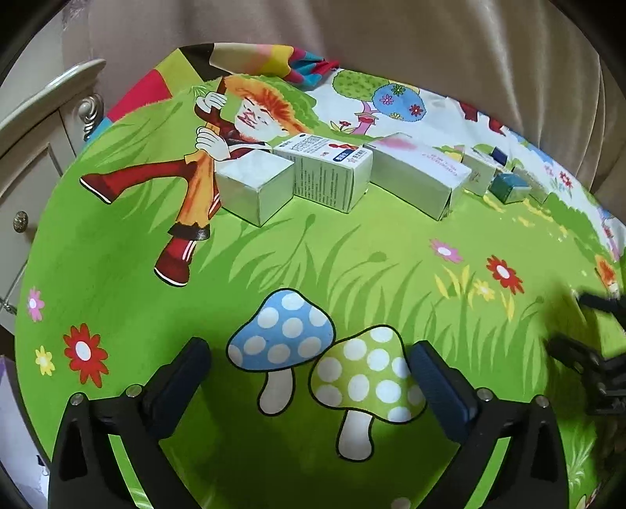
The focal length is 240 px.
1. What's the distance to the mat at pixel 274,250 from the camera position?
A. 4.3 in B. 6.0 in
B.
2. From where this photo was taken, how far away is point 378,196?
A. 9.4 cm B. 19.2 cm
B.
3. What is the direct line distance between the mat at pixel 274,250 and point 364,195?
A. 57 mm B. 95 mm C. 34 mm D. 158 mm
B.
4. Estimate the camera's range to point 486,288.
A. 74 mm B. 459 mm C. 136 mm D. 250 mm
C.
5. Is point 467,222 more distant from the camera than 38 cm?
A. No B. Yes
A.
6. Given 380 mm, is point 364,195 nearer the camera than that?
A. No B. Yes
B.
